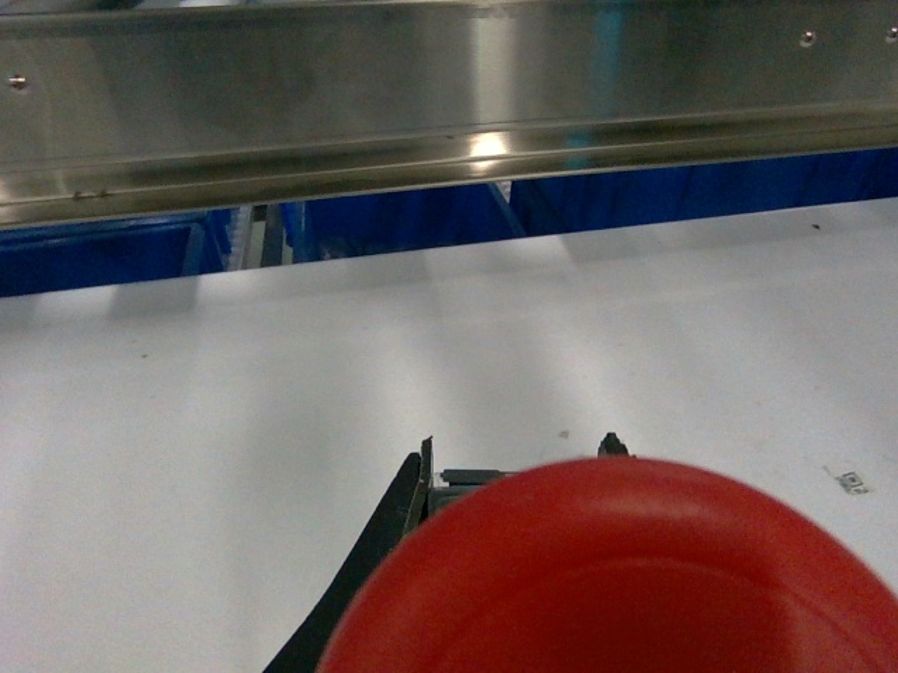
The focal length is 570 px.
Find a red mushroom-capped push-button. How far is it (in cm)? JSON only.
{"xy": [618, 575], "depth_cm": 6.3}
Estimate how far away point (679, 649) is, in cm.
5.9
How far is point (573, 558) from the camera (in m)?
0.064
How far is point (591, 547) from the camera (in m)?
0.065
